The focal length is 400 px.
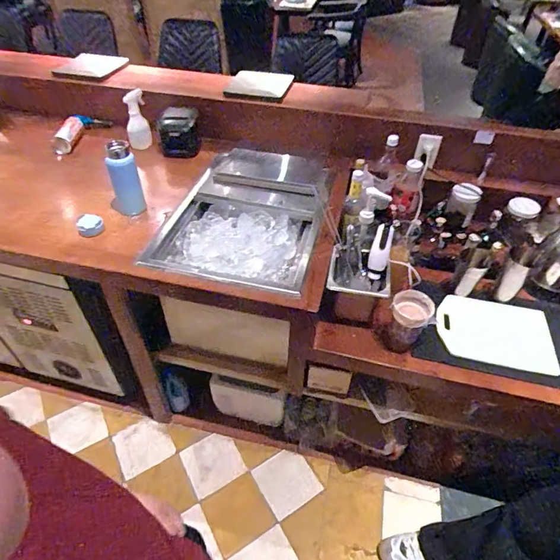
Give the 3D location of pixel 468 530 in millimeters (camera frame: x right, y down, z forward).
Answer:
(599, 795, 1269)

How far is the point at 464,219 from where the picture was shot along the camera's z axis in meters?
1.374

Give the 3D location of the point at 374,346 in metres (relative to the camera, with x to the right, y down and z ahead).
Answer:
(0.257, 0.180, 1.092)

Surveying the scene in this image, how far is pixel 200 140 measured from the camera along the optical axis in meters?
1.487

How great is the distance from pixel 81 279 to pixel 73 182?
0.523 metres

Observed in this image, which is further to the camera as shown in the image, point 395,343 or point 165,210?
point 165,210

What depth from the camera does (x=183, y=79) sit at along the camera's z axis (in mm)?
1469

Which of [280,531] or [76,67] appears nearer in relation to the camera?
[280,531]

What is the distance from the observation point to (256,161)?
1.439 metres

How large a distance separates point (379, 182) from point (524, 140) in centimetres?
51.4

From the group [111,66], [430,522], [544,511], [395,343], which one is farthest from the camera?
[111,66]

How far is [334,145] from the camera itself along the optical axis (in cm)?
150.7

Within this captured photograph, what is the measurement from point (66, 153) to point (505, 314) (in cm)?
153.7

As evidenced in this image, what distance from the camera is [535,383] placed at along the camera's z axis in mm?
1009

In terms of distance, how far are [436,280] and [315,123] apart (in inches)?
29.18

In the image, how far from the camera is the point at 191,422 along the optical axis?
163.6cm

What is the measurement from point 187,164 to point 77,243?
535mm

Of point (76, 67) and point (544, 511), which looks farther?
point (76, 67)

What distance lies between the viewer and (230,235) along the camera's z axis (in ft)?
3.905

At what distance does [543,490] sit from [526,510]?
8.0cm

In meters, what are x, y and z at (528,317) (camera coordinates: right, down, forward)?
(0.702, 0.106, 1.131)

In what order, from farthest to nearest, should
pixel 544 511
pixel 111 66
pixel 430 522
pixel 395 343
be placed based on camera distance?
pixel 111 66 → pixel 430 522 → pixel 544 511 → pixel 395 343

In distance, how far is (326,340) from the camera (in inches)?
44.31
